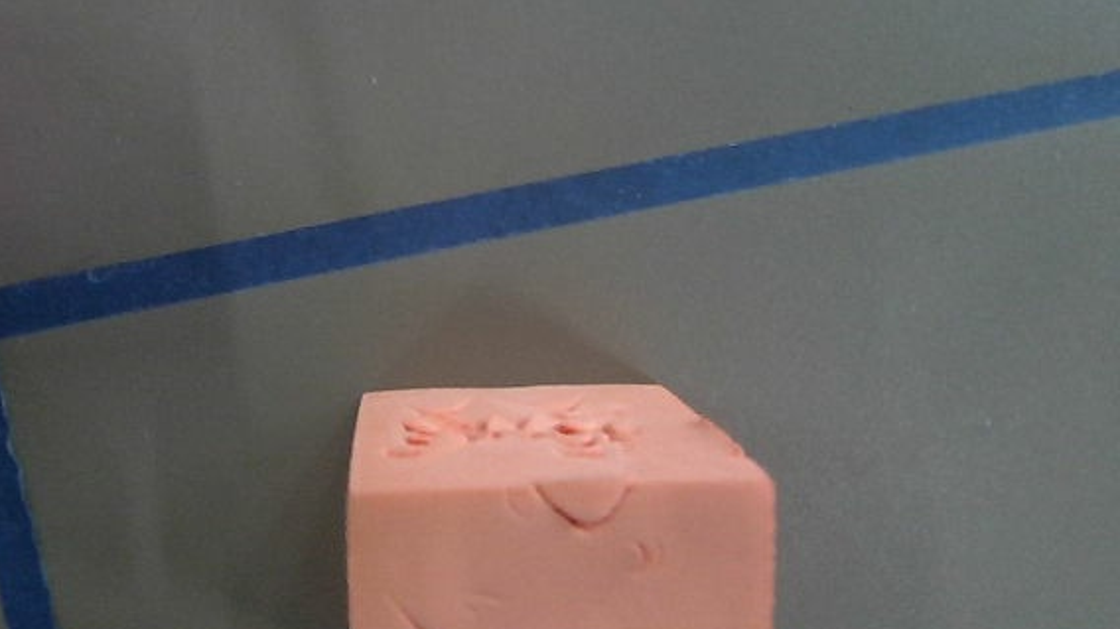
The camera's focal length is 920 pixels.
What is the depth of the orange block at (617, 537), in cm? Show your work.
Real size ≈ 6.1 cm
Endpoints: (348, 537), (773, 537)
Size in pixels = 773 - 348 = 425 px
Distance = focal length · real size / size in pixels = 920 · 6.1 / 425 = 13.2 cm
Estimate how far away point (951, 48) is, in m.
0.20
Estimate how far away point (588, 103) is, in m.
0.19
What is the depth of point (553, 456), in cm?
14.1
